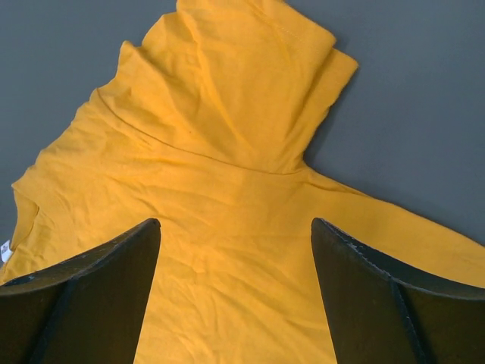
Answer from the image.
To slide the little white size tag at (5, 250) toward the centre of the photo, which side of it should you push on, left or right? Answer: left
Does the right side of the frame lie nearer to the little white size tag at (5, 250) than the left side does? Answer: no
